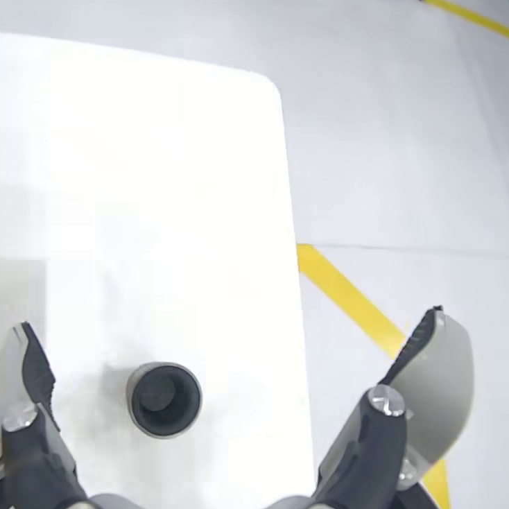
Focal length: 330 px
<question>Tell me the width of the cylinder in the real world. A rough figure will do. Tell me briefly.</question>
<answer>Around 2 inches, I'd say.</answer>
